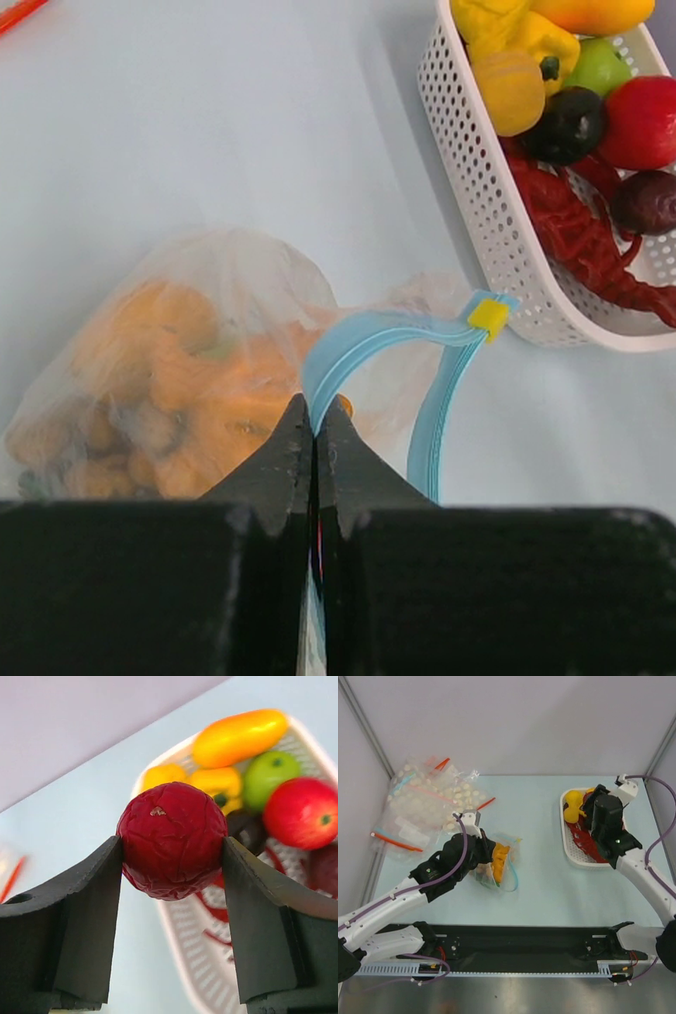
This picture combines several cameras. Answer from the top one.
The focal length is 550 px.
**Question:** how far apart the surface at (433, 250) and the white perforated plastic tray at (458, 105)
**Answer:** approximately 11.3 cm

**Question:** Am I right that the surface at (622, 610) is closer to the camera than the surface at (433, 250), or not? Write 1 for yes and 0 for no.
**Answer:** 1

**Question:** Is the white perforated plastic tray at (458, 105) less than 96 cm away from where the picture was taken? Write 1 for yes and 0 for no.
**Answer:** 1

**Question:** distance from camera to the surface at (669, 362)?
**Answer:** approximately 51.9 cm

